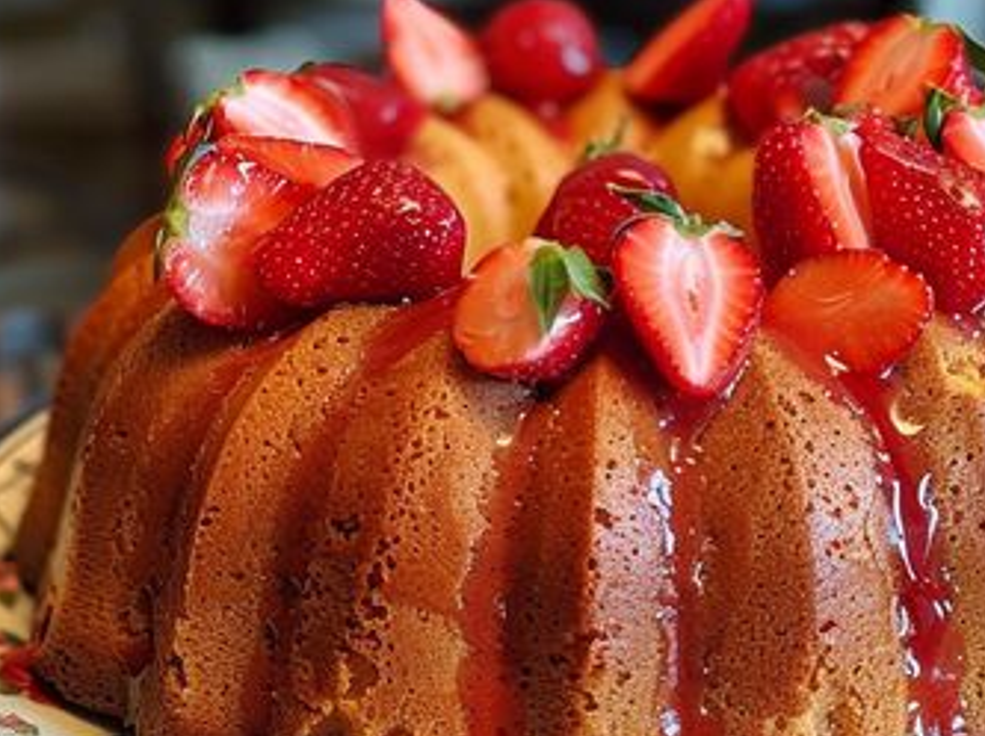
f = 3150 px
Next, the distance between the syrup drip located at 912,589 and the strawberry located at 365,240. Reply in plain English.
=> As the crow flies, the syrup drip located at 912,589 to the strawberry located at 365,240 is 12.8 cm.
How far off is the cake located at 604,468 from whoever took this picture? Reply in plain English.
=> The estimated depth of the cake located at 604,468 from the camera is 60.2 cm.
camera to the syrup drip located at 912,589 distance pls
Reply in plain English.
=> In this image, the depth of the syrup drip located at 912,589 is roughly 62.2 cm.
camera to pixel 572,430 distance pls
Reply in plain English.
=> The estimated depth of pixel 572,430 from the camera is 60.7 cm.
What's the z-distance of the strawberry located at 365,240 from the camera? Reply in plain English.
=> The strawberry located at 365,240 is at a depth of 62.3 cm.
